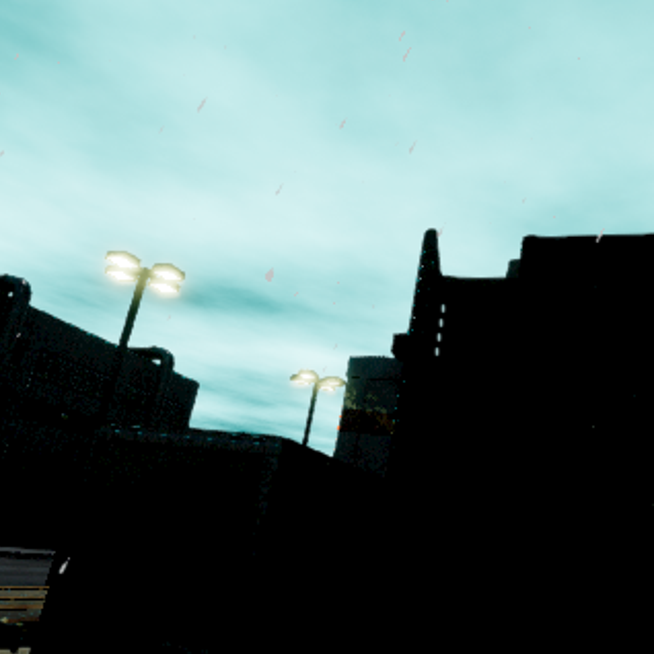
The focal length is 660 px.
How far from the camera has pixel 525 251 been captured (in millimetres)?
10222

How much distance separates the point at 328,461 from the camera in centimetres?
834

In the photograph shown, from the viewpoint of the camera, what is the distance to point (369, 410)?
2860cm

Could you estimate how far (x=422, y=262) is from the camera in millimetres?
4877

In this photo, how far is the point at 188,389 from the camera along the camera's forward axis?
199 ft

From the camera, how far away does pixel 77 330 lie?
5068cm

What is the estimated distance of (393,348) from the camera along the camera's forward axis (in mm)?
4408
